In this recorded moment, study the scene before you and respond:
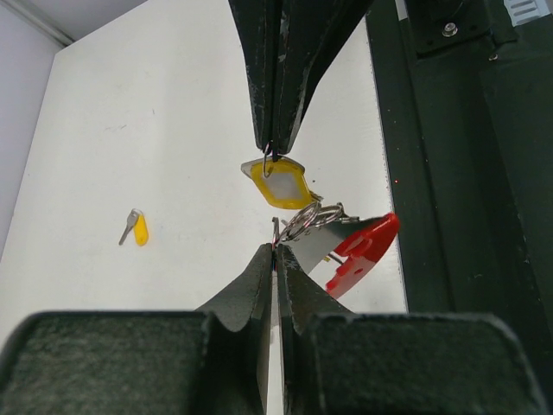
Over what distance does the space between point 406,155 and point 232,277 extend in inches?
9.00

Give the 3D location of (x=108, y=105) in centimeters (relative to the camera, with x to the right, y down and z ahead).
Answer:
(-31.0, -19.6, 61.2)

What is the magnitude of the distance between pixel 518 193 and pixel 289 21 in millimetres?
280

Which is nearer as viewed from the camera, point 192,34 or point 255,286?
point 255,286

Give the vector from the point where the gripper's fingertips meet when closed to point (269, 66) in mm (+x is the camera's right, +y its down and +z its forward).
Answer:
(-1, -60, -52)

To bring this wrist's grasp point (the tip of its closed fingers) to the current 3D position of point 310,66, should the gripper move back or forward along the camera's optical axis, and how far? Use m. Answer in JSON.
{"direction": "back", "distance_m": 0.053}

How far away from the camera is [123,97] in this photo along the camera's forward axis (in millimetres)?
597

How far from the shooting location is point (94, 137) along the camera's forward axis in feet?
1.970

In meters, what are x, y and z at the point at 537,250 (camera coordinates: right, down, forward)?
(0.204, 0.029, 0.265)

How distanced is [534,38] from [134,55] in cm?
60.6

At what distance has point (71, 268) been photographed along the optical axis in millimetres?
520

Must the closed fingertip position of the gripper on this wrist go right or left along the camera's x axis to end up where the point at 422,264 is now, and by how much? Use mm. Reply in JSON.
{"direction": "right", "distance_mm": 130}

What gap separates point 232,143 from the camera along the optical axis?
0.448 metres

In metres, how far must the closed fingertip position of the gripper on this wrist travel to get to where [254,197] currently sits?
0.260

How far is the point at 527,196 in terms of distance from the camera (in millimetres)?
278

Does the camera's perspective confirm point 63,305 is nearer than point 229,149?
No

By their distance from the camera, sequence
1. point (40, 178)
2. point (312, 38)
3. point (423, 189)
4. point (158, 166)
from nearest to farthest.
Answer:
point (312, 38)
point (423, 189)
point (158, 166)
point (40, 178)

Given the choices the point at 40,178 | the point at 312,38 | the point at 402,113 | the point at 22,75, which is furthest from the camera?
the point at 22,75

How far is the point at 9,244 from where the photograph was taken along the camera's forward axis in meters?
0.621

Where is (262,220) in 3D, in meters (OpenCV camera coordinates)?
(-0.019, 0.008, 0.391)

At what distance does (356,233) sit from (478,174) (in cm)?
20.4

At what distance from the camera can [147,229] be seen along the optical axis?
18.51 inches

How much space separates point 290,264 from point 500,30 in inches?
14.03

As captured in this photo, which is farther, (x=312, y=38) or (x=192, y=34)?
(x=192, y=34)

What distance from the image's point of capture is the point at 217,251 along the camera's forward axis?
15.99 inches

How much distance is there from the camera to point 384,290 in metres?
0.310

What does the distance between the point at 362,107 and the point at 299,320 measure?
34.8 centimetres
